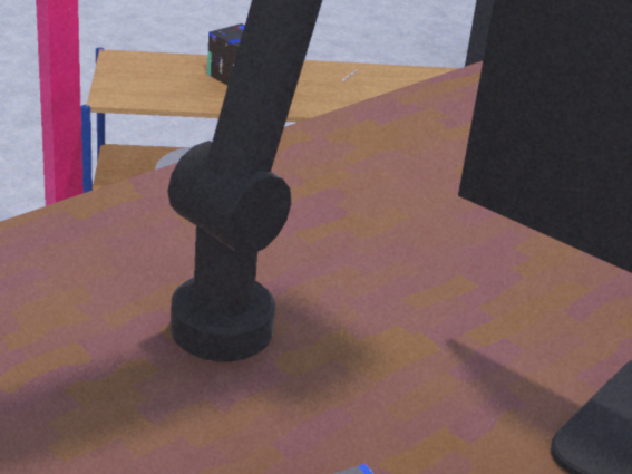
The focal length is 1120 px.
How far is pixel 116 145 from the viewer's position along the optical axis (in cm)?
194.4

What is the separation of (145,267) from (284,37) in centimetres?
29.7

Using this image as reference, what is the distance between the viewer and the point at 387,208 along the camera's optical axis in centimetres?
113.3

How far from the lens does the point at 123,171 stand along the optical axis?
6.134ft

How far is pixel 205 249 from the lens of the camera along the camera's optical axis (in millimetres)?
866

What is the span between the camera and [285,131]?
1257 mm

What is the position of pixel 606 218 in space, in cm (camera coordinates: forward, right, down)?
(82.2, 21.0, -1.4)

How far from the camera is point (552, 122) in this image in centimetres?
82.1

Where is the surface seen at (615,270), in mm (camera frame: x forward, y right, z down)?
(1073, 283, 32)

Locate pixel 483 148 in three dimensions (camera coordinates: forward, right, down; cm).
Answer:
(86.8, 12.8, -6.8)

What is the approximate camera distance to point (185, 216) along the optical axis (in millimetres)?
867

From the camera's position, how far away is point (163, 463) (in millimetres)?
797

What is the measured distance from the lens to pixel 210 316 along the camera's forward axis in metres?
0.89
